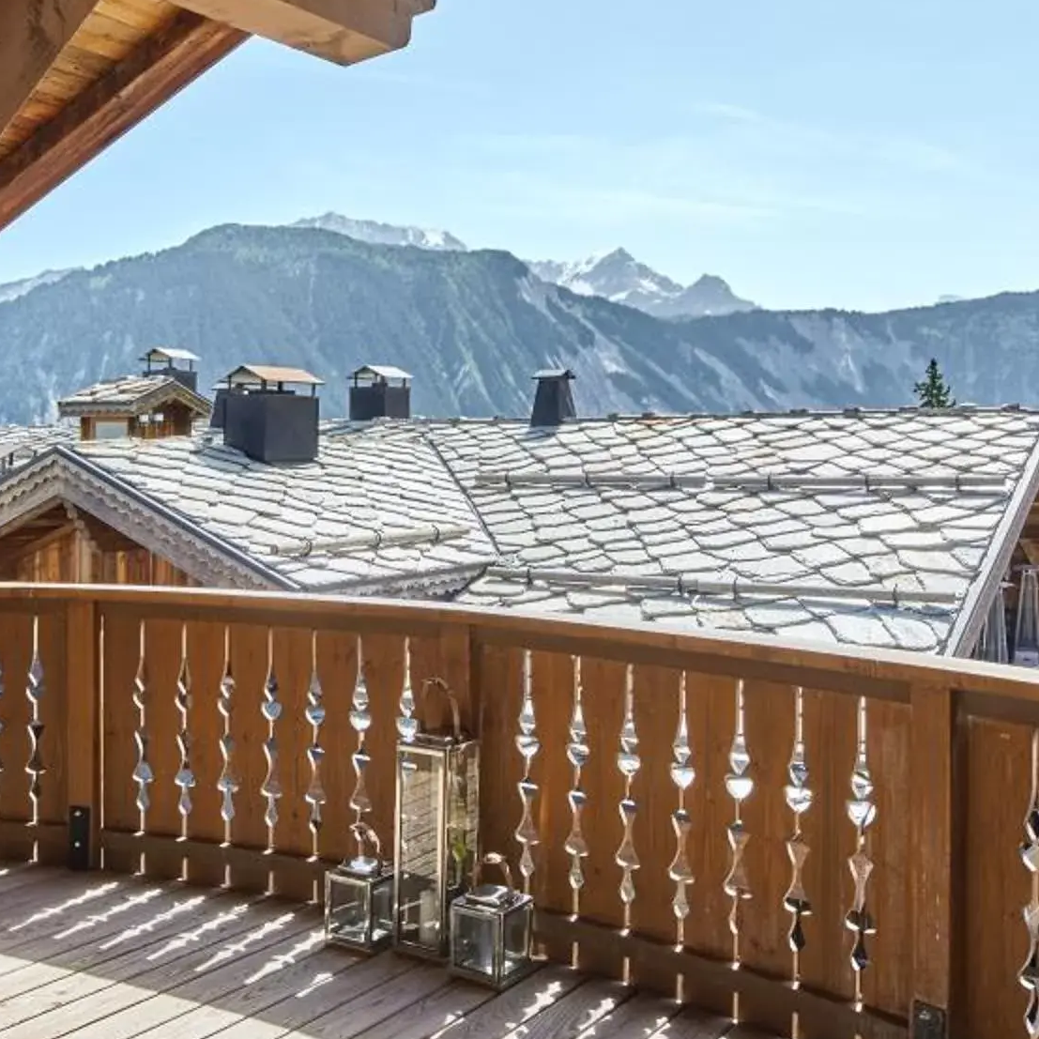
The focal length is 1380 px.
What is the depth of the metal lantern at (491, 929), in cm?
352.5
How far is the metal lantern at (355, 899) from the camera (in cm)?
373.4
